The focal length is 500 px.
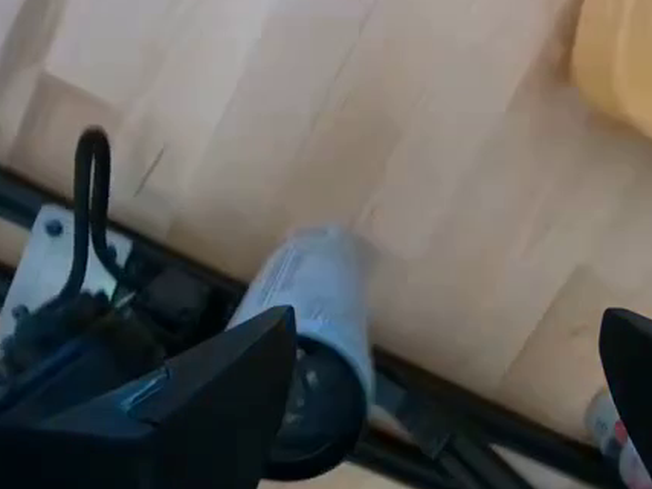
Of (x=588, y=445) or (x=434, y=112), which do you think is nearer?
(x=434, y=112)

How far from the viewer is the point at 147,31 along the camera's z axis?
28.0cm

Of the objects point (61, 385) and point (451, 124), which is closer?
point (61, 385)

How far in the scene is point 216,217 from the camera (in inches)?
12.07

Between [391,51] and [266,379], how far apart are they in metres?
0.231

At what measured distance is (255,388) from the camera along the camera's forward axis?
8.8cm

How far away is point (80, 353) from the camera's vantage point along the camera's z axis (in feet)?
0.605

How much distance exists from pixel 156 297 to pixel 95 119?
10.6cm

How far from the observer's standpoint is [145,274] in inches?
11.45

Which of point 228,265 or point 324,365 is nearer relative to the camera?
point 324,365

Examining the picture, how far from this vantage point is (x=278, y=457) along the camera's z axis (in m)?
0.165

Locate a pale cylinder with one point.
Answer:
(307, 324)

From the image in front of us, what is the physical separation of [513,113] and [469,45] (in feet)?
0.154

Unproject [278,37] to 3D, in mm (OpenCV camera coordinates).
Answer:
(-25, -114, 277)

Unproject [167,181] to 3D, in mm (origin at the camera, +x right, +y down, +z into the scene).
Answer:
(-91, -37, 302)

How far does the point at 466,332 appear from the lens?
0.319m

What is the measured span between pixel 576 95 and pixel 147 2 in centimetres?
24.5

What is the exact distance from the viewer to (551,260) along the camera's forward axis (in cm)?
30.2
